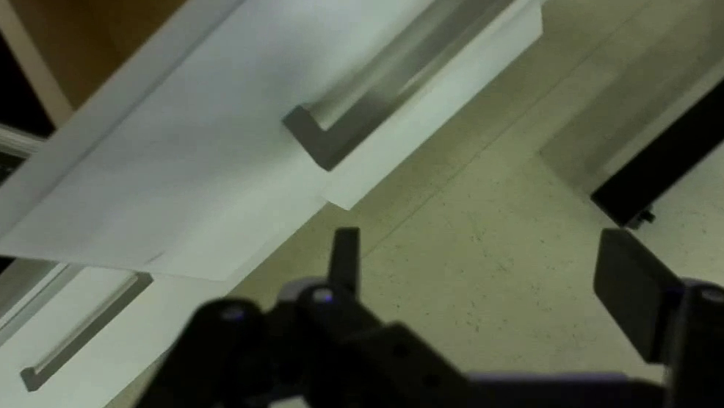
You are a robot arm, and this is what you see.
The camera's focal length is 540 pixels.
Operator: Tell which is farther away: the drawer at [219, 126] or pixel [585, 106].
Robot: pixel [585, 106]
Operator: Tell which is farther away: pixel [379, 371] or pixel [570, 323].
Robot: pixel [570, 323]
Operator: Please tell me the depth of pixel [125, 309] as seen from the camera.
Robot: 78.6 centimetres
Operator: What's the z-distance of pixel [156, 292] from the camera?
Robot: 81.7 centimetres
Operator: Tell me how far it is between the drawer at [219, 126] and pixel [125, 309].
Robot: 64.2 centimetres
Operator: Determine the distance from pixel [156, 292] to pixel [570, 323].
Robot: 61.6 centimetres
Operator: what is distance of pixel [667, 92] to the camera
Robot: 83.8 centimetres
